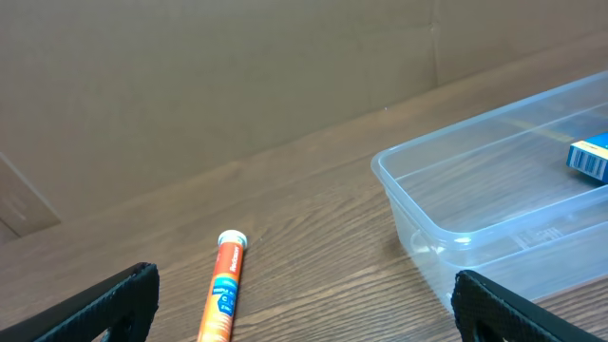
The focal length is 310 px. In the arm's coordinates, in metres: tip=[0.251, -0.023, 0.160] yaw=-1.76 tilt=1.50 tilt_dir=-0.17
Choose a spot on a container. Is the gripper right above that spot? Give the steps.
Container: pixel (494, 180)
Going straight down, the gripper lands: below the image
Offset right in the image ≈ 0.181 m
Offset up in the image ≈ 0.240 m
Image right, in the arm's axes = (cos(yaw), sin(yaw)) = (cos(-1.76), sin(-1.76)) = (-0.188, -0.982)
Image up, in the arm's axes = (-sin(yaw), cos(yaw)) = (0.982, -0.188)
Move = offset right · image right + offset up · image up = 0.181 · (-0.188, -0.982) + 0.240 · (0.982, -0.188) = (0.202, -0.223) m
Target = tip + move = (0.251, -0.023) + (0.202, -0.223) = (0.453, -0.246) m
Distance to move = √(0.202² + (-0.223)²) = 0.301 m
Lined up (within 0.02 m)? 0.301 ≥ 0.02, so no
